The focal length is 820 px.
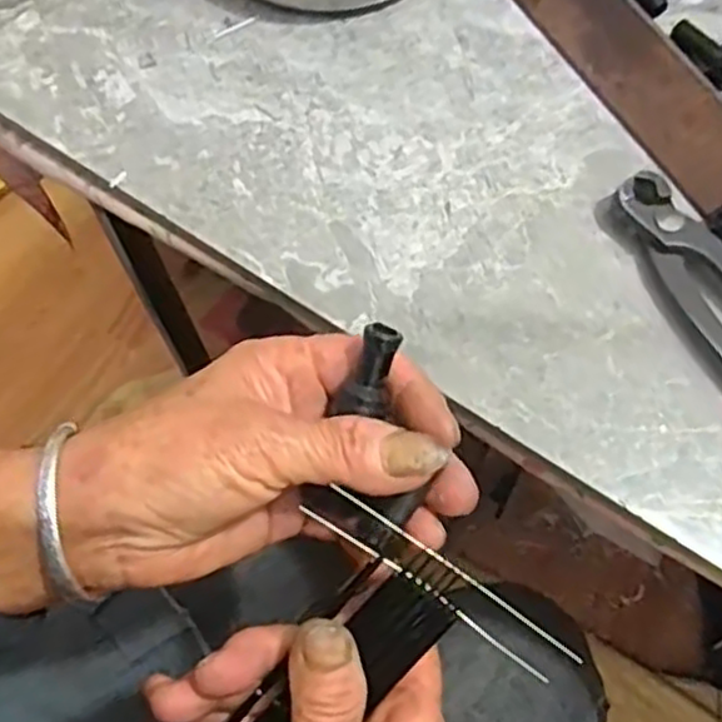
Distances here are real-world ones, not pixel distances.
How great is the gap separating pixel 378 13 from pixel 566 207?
0.445ft

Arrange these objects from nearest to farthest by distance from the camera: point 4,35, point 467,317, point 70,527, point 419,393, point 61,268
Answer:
1. point 70,527
2. point 419,393
3. point 467,317
4. point 4,35
5. point 61,268

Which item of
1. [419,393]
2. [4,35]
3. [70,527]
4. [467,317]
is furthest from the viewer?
[4,35]

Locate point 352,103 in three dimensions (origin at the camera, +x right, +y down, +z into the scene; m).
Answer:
(-0.003, -0.118, 0.390)

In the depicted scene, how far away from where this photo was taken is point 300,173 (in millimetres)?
374

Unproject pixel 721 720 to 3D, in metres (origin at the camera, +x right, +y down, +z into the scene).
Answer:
(0.449, 0.447, 0.967)

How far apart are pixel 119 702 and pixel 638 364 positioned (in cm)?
34.7

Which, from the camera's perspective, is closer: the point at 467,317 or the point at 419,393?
the point at 419,393

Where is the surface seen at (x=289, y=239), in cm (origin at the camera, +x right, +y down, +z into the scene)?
(-3.0, -5.2, 36.1)

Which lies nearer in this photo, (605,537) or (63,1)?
(63,1)

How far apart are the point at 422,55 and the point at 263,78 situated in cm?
7.6

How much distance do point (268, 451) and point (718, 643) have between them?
3.177 ft

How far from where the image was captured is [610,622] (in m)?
1.05

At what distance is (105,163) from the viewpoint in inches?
14.97

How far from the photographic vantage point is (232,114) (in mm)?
389

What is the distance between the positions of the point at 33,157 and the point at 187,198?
3.36 inches

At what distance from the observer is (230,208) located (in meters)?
0.37

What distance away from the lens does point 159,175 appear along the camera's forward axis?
14.78 inches

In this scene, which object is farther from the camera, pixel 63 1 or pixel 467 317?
pixel 63 1

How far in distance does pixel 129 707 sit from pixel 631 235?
0.38 m

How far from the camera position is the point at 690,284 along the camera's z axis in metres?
0.34

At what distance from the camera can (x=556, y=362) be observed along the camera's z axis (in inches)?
13.23

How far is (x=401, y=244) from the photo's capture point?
359 mm
